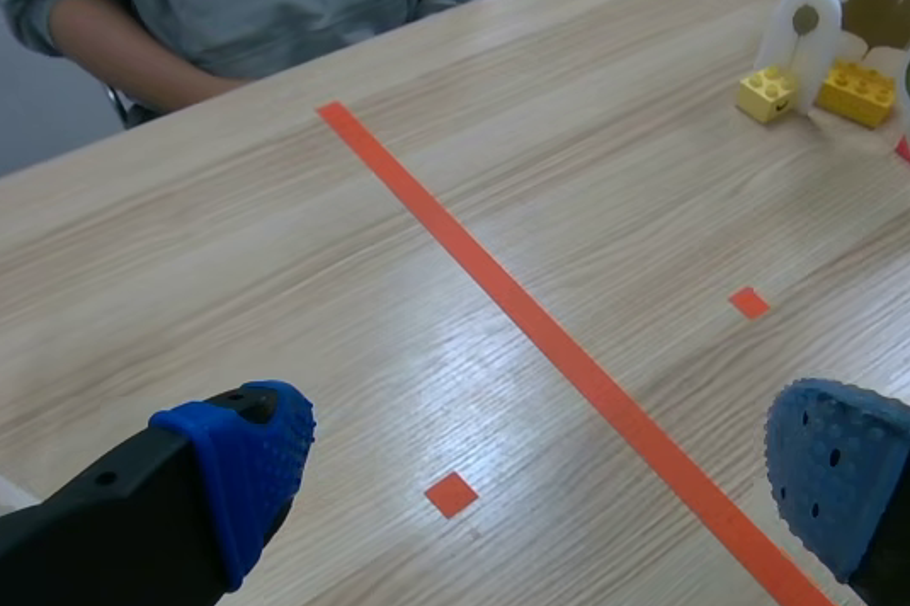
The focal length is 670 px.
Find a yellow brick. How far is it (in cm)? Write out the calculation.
Location: (858, 92)
Edge pixels: (848, 118), (868, 69)
Apparent size = sqrt((868 - 848)^2 + (118 - 69)^2) = 53 px
Real size ≈ 3.7 cm
Depth = focal length * real size / apparent size = 670 * 3.7 / 53 = 46.8 cm
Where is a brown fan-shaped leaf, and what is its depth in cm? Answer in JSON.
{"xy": [880, 16], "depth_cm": 44.5}
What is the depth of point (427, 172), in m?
0.458
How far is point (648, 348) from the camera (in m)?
0.380
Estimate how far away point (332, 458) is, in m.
0.345
